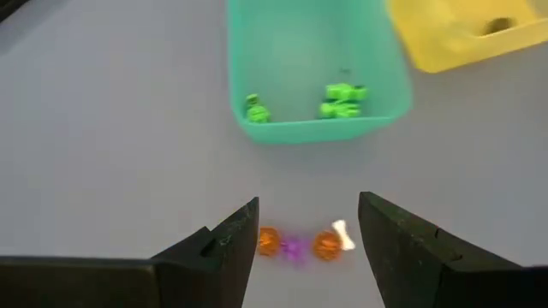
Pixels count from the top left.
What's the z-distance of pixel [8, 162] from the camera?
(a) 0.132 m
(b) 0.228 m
b
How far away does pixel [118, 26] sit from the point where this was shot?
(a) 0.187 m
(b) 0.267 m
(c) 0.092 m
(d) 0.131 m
b
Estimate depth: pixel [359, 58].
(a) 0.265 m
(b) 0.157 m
a
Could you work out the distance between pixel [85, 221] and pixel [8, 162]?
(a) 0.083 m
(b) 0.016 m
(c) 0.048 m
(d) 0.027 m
a
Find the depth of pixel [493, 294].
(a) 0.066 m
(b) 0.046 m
b
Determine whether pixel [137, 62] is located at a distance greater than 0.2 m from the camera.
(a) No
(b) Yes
b
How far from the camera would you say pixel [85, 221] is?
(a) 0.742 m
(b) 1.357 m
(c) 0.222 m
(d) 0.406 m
c
